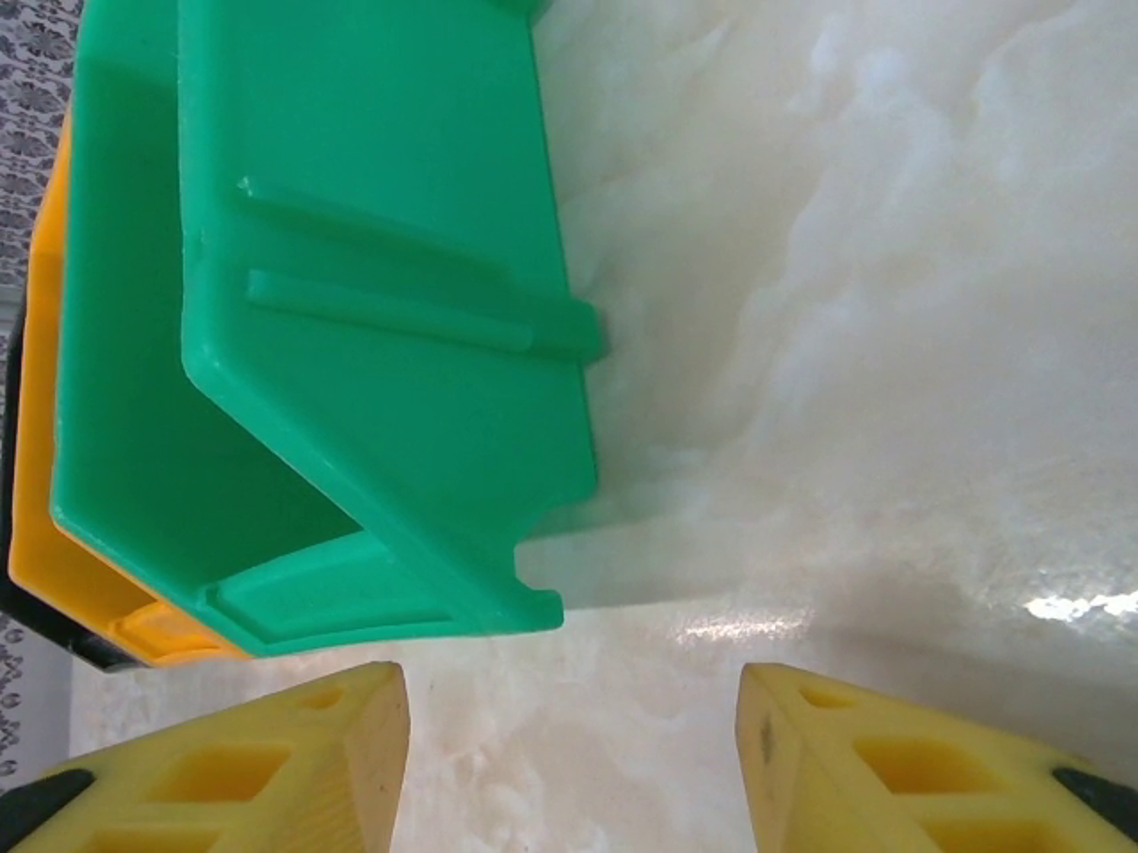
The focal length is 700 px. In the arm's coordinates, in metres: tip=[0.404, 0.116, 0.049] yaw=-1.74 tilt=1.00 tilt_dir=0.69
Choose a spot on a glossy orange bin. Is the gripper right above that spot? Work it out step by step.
Glossy orange bin: at (54, 567)
Spot straight below the gripper: (740, 662)
Offset right in the image ≈ -0.252 m
Offset up in the image ≈ 0.008 m
Image right, in the arm's axes = (cos(yaw), sin(yaw)) = (cos(-1.74), sin(-1.74)) = (-0.168, -0.986)
Image up, in the arm's axes = (-sin(yaw), cos(yaw)) = (0.986, -0.168)
Move = offset right × image right + offset up × image up = -0.252 × (-0.168, -0.986) + 0.008 × (0.986, -0.168) = (0.050, 0.247) m
New position = tip + move = (0.404, 0.116) + (0.050, 0.247) = (0.454, 0.363) m
Length of the move = √(0.050² + 0.247²) = 0.252 m
Lined up (within 0.02 m)? 0.252 ≥ 0.02, so no
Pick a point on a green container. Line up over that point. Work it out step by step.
Green container: at (384, 342)
Spot straight below the gripper: (740, 662)
Offset right in the image ≈ -0.025 m
Offset up in the image ≈ 0.051 m
Image right, in the arm's axes = (cos(yaw), sin(yaw)) = (cos(-1.74), sin(-1.74)) = (-0.168, -0.986)
Image up, in the arm's axes = (-sin(yaw), cos(yaw)) = (0.986, -0.168)
Move = offset right × image right + offset up × image up = -0.025 × (-0.168, -0.986) + 0.051 × (0.986, -0.168) = (0.054, 0.016) m
New position = tip + move = (0.404, 0.116) + (0.054, 0.016) = (0.458, 0.132) m
Length of the move = √(0.054² + 0.016²) = 0.056 m
Lined up already (within 0.02 m)? 0.056 ≥ 0.02, so no
